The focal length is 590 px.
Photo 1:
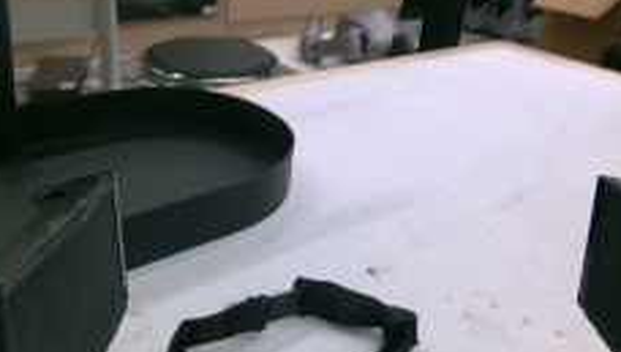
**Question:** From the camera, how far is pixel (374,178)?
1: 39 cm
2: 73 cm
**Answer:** 1

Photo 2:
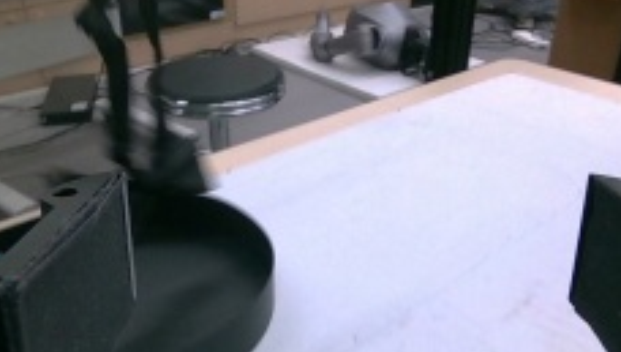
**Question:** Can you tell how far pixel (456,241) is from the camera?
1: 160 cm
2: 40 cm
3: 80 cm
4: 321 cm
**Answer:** 2

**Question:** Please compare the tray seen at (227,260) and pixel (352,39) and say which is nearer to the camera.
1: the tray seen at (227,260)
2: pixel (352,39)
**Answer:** 1

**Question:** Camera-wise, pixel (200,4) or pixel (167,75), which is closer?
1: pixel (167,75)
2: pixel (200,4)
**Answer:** 1

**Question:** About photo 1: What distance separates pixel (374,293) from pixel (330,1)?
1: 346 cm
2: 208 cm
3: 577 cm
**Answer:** 1

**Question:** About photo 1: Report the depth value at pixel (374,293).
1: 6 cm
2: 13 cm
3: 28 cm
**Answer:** 3

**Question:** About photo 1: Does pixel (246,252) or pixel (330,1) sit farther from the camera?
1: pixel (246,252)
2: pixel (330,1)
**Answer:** 2

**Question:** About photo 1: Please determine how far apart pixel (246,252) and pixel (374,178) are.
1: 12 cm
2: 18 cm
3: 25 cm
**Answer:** 1

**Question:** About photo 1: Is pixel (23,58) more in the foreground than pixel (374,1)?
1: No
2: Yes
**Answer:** 2

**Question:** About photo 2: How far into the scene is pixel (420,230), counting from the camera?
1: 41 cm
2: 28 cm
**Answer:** 1

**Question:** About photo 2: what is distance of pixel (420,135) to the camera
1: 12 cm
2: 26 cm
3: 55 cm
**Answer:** 3

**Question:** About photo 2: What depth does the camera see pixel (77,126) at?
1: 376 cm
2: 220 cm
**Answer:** 2

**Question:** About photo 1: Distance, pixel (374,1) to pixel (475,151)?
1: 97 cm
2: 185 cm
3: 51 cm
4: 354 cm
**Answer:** 4

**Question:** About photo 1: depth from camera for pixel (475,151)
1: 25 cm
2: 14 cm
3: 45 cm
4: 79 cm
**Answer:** 3

